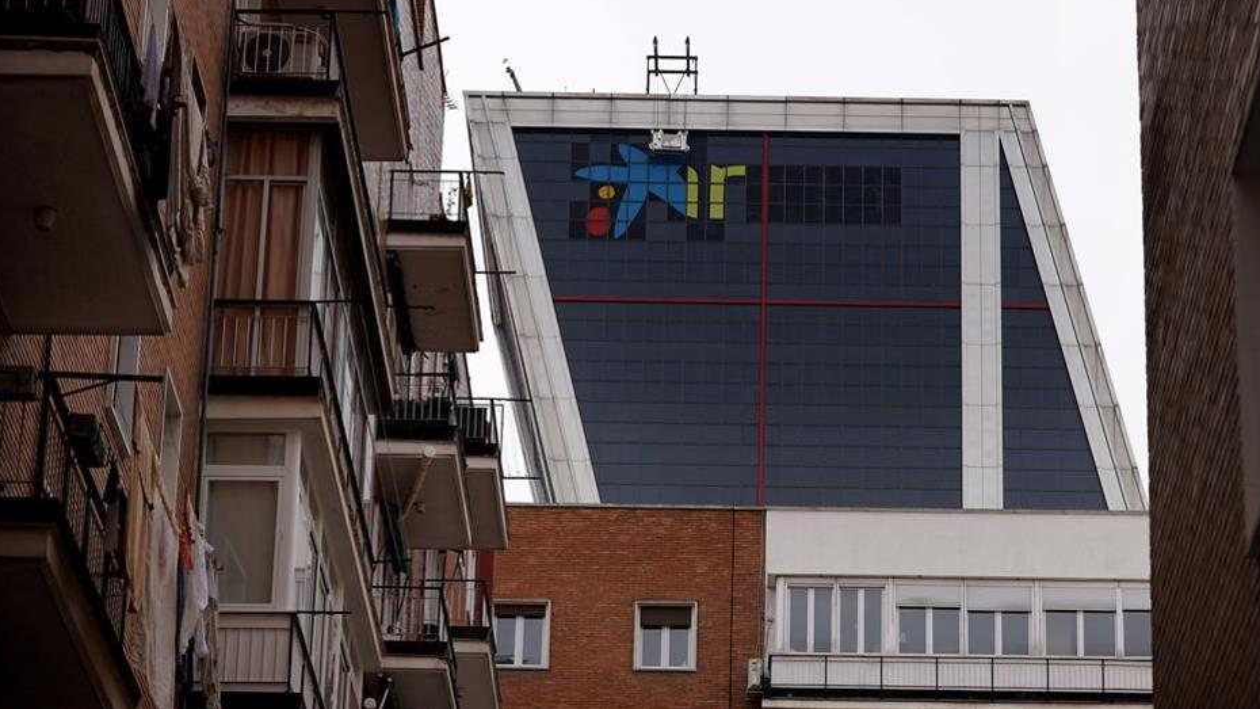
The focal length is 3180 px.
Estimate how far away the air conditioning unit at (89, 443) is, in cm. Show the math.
Endpoints: (80, 412), (92, 467)
Physical size ≈ 28.9 cm
Apparent size = √((92 - 80)² + (467 - 412)²) = 56 px
Distance from the camera = focal length · physical size / apparent size = 3180 · 28.9 / 56 = 1641.1 cm
